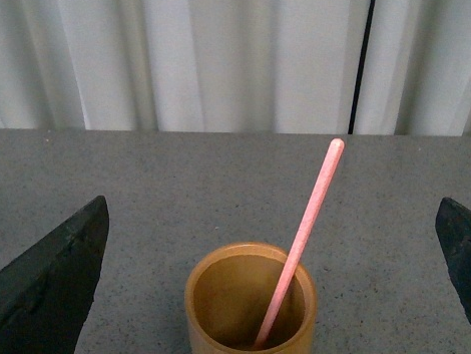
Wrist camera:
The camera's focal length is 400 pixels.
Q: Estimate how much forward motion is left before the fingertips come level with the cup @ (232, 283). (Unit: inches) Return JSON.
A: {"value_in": 4.6}
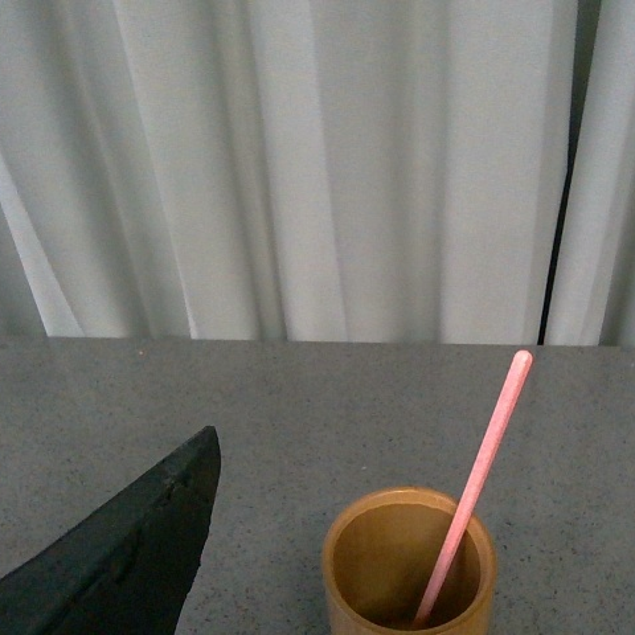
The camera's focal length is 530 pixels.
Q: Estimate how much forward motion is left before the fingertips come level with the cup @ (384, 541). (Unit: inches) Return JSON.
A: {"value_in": 4.6}
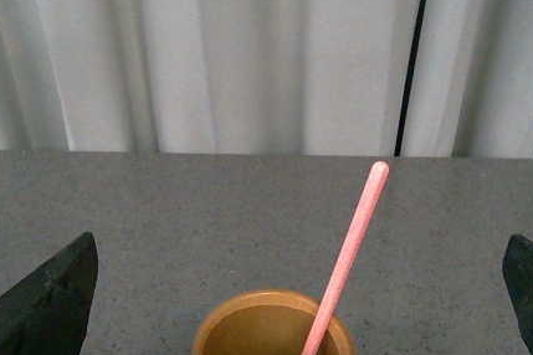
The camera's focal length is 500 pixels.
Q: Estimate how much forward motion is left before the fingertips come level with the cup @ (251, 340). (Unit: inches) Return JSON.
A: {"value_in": 4.6}
